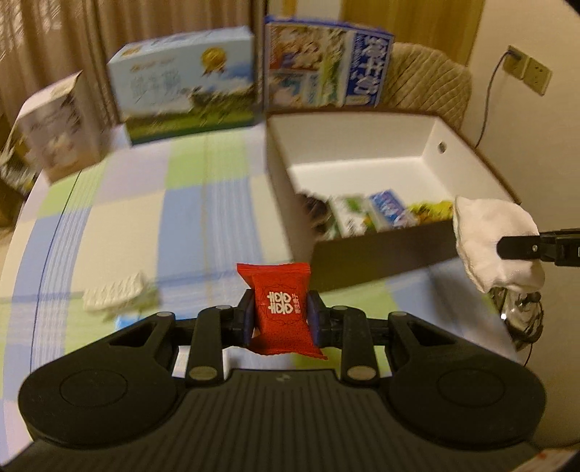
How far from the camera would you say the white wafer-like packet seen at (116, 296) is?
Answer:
26.2 centimeters.
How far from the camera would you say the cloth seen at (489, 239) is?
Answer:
17.9 centimeters.
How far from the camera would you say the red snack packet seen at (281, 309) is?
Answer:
13.2 centimeters.
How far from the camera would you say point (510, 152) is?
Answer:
59.0 centimeters.
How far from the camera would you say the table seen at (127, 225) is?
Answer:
37.3 centimeters.
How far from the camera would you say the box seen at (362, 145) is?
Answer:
46.1 centimeters.
